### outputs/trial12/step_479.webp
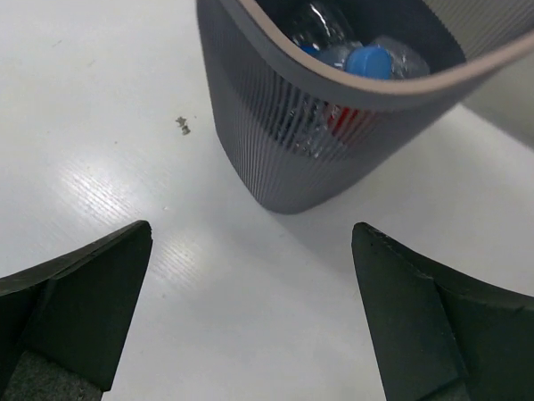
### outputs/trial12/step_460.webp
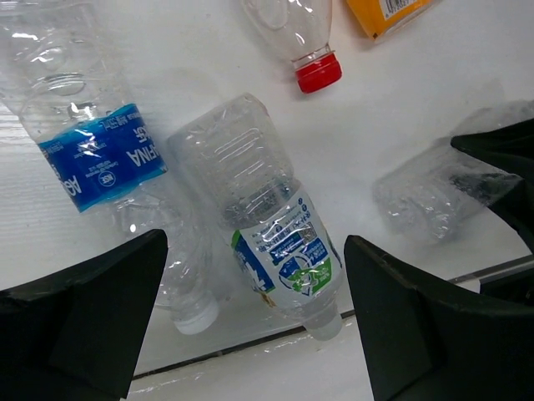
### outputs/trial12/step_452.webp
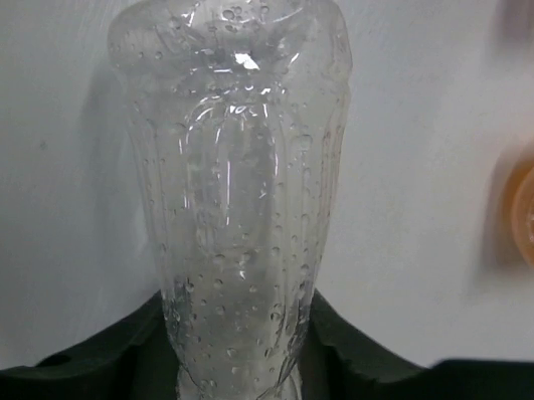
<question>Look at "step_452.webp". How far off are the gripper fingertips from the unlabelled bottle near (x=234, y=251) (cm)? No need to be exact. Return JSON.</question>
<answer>{"answer_cm": 4}</answer>
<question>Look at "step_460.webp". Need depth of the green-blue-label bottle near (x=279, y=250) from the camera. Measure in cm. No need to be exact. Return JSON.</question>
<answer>{"answer_cm": 21}</answer>
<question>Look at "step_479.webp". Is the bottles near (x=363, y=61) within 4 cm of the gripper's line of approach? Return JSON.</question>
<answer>{"answer": false}</answer>
